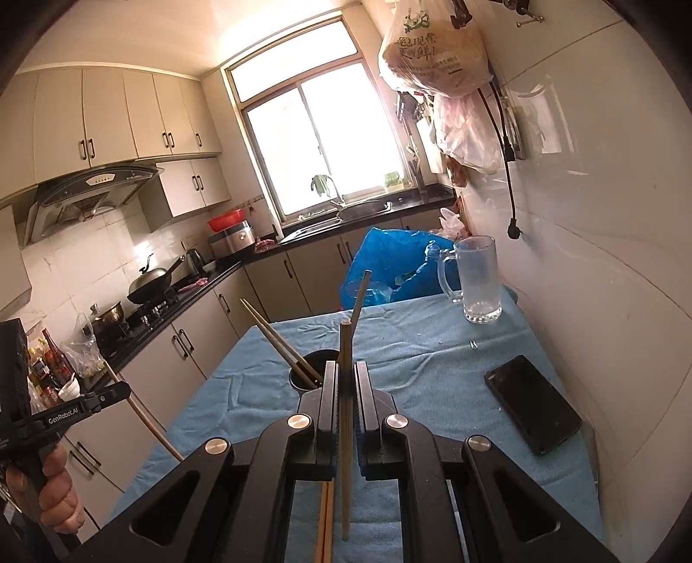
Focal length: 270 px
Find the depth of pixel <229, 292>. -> Close to 157.5 centimetres.
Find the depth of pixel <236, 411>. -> Close to 45.0 centimetres.
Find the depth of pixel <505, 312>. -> Close to 45.5 centimetres.
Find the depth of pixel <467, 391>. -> Close to 33.6 centimetres.
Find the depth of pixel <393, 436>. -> Close to 7.4 centimetres.
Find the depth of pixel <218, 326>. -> Close to 143.0 centimetres.
